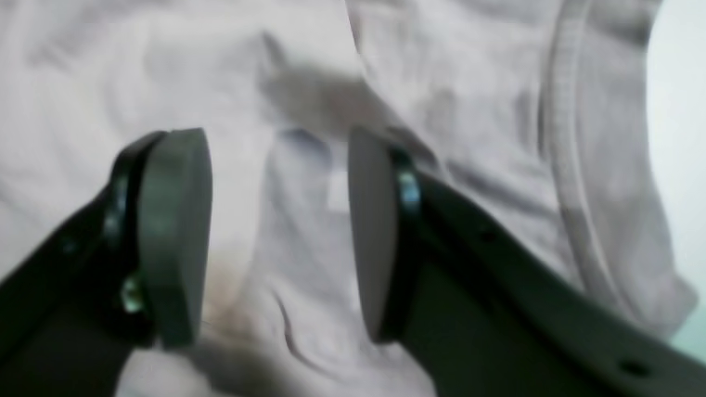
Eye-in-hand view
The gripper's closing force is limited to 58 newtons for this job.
Guess how far the point located at (3, 30) is from the lens.
=> 7.8 inches
Tell me the distance from the camera to point (141, 114).
=> 7.8 inches
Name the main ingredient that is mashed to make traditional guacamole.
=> Avocado
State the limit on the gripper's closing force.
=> 58 newtons
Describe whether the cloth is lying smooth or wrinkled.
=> The cloth is wrinkled and loosely bunched up.
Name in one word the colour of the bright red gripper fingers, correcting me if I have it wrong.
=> Black
Point (433, 35) or point (160, 223): which one is nearer the camera?
=> Point (160, 223)
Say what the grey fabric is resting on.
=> The grey fabric is resting on a pale, whitish surface.
